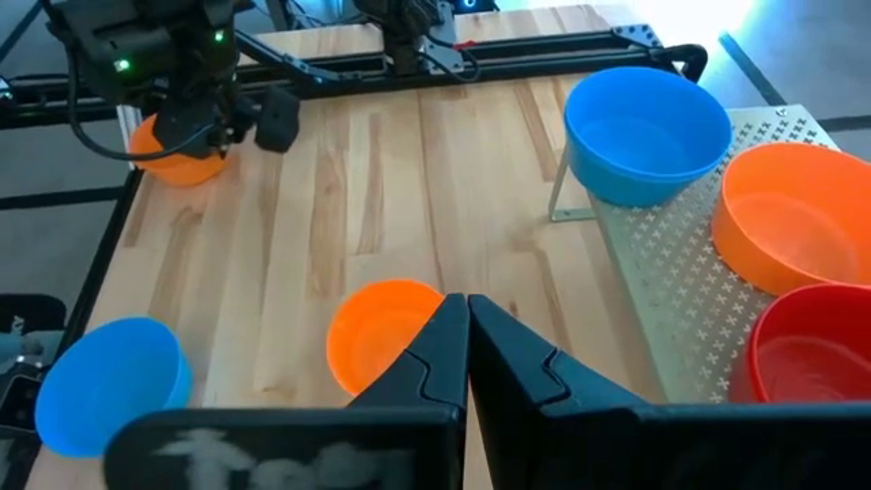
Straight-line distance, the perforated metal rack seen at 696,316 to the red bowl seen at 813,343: 0.06 metres.
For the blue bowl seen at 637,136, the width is 0.11 metres.
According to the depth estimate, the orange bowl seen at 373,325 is 0.44 metres from the camera.
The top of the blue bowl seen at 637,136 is 0.19 metres above the tabletop.
